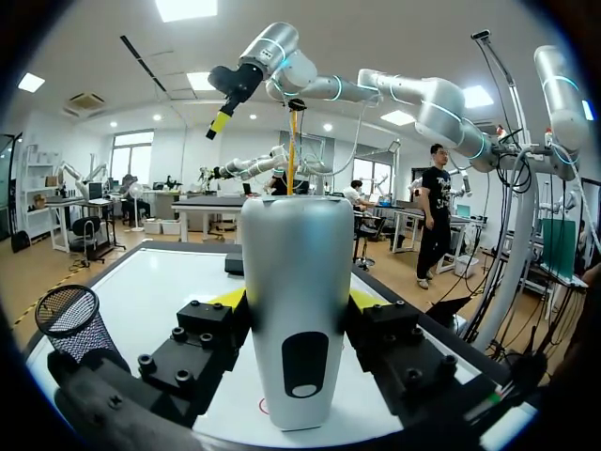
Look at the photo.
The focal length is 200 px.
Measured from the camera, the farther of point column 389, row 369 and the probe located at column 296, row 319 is the probe located at column 296, row 319.
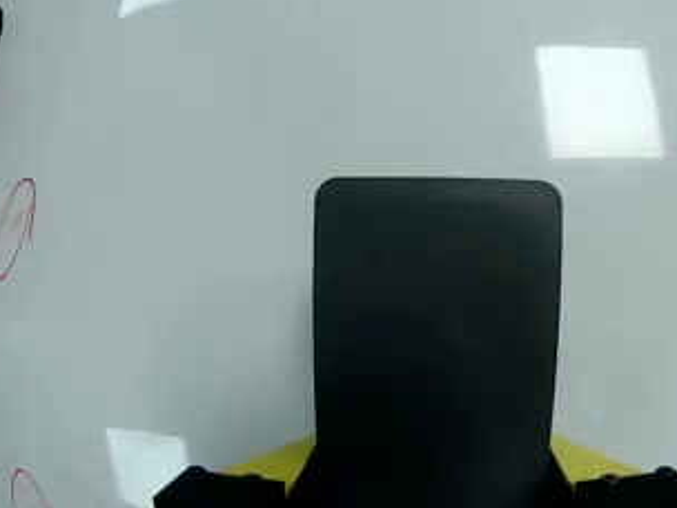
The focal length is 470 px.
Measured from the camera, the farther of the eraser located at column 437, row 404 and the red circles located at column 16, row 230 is the red circles.
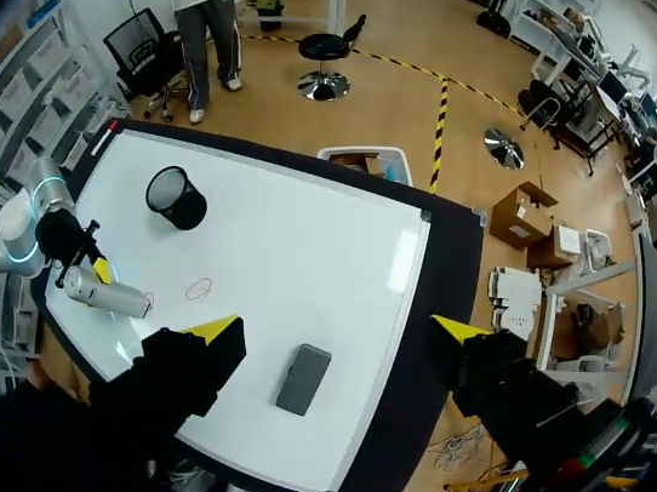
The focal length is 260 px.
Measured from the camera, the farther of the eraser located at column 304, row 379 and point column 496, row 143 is point column 496, row 143.
